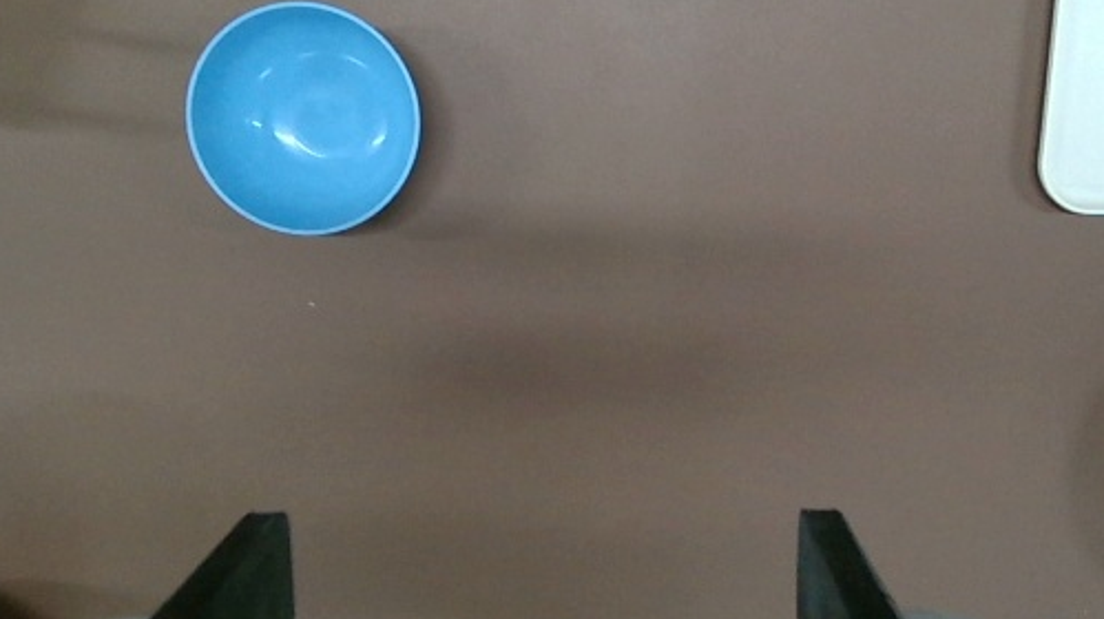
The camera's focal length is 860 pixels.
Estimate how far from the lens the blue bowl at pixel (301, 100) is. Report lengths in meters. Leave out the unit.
0.529

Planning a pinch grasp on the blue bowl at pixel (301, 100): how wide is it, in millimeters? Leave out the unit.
133

